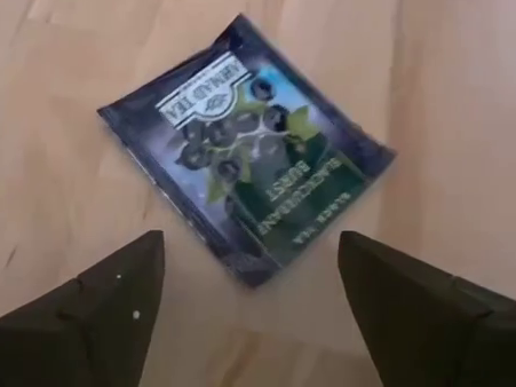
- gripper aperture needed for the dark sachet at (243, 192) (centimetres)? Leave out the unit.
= 7.4
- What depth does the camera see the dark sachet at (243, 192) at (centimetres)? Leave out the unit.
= 11.7
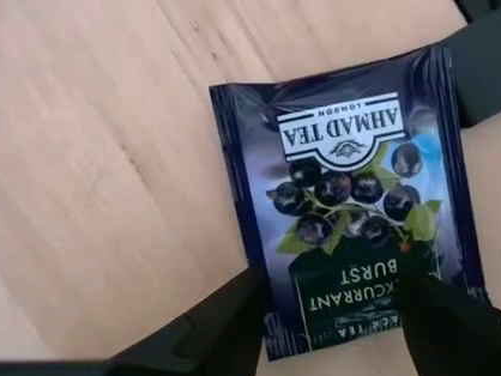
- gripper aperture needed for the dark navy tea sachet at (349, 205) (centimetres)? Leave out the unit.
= 6.3
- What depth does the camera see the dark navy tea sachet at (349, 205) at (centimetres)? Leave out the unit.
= 10.4
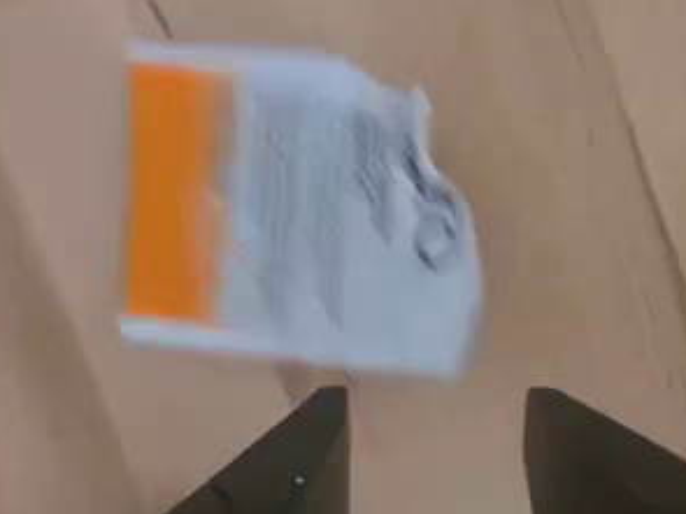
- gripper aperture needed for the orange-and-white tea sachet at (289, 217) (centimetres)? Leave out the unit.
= 7.5
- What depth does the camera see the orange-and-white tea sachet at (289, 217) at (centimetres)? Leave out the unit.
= 16.0
